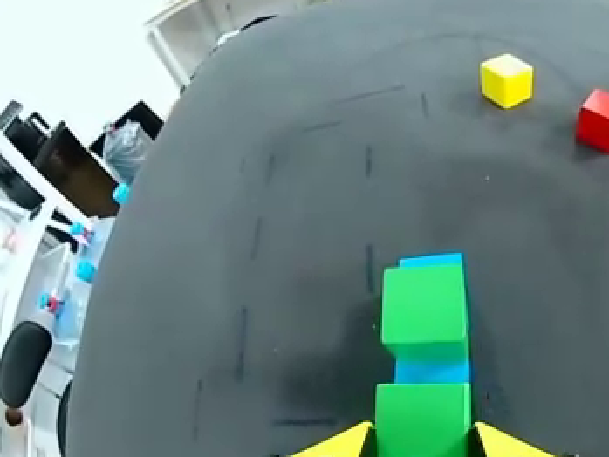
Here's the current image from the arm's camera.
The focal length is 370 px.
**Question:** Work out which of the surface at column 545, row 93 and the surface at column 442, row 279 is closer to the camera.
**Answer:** the surface at column 442, row 279

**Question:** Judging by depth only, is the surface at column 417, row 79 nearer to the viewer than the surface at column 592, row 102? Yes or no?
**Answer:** no

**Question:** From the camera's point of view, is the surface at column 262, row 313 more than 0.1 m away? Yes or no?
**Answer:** yes

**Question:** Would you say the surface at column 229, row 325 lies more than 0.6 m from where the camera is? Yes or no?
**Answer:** no

